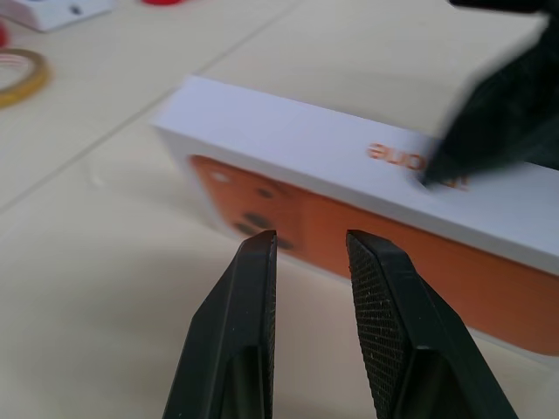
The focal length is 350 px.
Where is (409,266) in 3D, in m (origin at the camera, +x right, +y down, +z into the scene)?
(0.027, 0.012, 0.072)

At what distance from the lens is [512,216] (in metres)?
0.10

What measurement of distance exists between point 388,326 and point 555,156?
8.0 centimetres

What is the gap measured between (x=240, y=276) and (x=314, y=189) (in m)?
0.06

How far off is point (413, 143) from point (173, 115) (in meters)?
0.10

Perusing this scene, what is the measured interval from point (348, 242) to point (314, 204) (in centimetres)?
3.7

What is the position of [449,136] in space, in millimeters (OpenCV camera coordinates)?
(53, -23, 107)

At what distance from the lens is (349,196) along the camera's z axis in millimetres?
120

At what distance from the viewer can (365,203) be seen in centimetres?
11.9

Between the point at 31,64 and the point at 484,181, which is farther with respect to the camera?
the point at 31,64

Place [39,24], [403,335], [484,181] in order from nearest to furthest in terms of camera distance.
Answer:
[403,335] → [484,181] → [39,24]

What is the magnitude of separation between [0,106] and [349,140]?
1.058 feet

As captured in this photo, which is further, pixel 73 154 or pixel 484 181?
pixel 73 154

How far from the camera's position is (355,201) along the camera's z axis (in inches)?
4.76

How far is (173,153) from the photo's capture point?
0.15 m

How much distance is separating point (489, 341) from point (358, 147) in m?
0.11

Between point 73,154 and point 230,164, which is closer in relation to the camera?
point 230,164

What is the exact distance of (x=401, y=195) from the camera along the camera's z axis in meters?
0.11

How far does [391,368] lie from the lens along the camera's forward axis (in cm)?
6.4

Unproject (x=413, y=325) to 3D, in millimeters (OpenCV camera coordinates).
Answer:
(24, 20, 60)

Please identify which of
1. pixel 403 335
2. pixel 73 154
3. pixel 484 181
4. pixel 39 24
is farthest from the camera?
pixel 39 24

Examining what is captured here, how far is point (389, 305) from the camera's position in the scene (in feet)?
0.21

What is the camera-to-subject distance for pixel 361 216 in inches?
4.96
